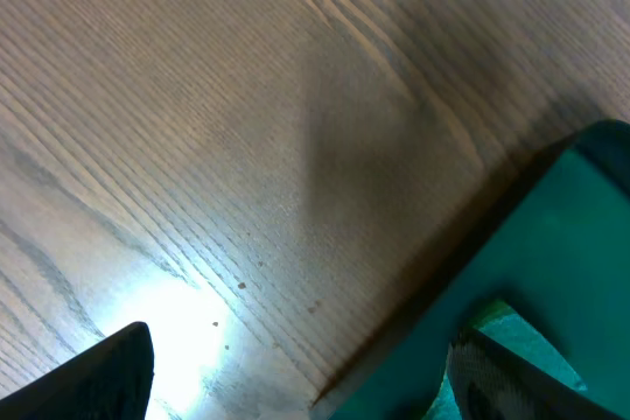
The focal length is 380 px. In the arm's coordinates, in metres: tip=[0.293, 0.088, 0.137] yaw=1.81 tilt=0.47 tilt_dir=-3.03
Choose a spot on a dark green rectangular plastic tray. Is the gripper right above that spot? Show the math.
Dark green rectangular plastic tray: pixel (614, 222)
Spot straight below the gripper: (284, 266)
Offset right in the picture ≈ 0.218 m
Offset up in the picture ≈ 0.030 m
Picture right, in the arm's axes = (cos(yaw), sin(yaw)) = (cos(1.81), sin(1.81)) = (-0.237, 0.972)
Picture up, in the arm's axes = (-sin(yaw), cos(yaw)) = (-0.972, -0.237)
Move = offset right × picture right + offset up × picture up = 0.218 × (-0.237, 0.972) + 0.030 × (-0.972, -0.237) = (-0.081, 0.205) m
New position = tip + move = (0.293, 0.088) + (-0.081, 0.205) = (0.212, 0.293) m
Length of the move = √((-0.081)² + 0.205²) = 0.220 m
Lined up (within 0.02 m)? 0.220 ≥ 0.02, so no
